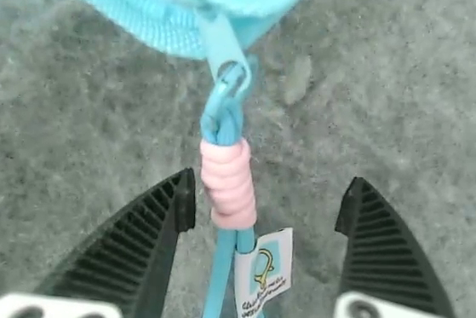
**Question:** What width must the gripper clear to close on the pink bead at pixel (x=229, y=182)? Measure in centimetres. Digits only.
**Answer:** 1.5

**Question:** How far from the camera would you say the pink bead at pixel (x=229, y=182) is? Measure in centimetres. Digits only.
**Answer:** 11.8

